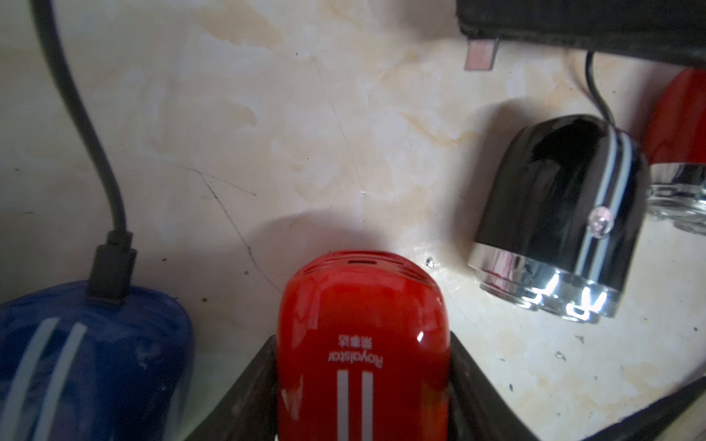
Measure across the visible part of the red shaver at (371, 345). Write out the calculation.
True span ≈ 5.2 cm
Endpoints: (276, 345), (450, 345)
Span in the image = 450 − 276 = 174 px
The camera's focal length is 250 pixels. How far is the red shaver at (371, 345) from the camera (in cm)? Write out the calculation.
Distance = focal length × true span ÷ span in the image = 250 × 5.2 ÷ 174 = 7.5 cm
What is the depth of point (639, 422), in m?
0.14
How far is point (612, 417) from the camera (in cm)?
13.8
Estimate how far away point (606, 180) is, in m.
0.08
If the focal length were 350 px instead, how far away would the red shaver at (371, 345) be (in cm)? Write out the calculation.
Distance = focal length × true span ÷ span in the image = 350 × 5.2 ÷ 174 = 10.5 cm
